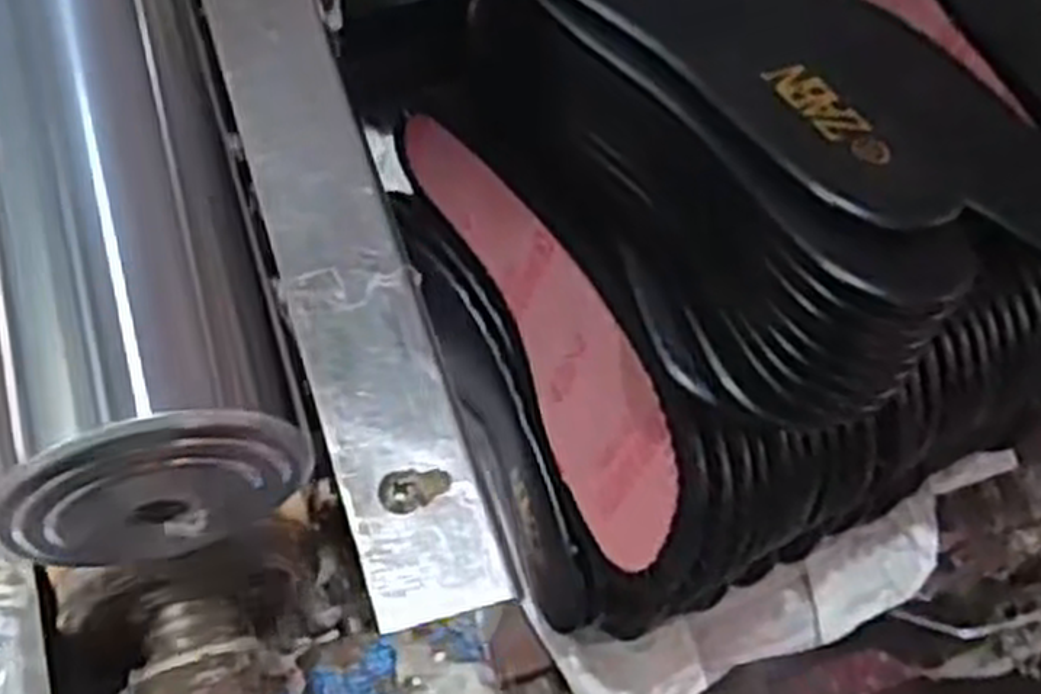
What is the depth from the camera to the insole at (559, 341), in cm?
44.5
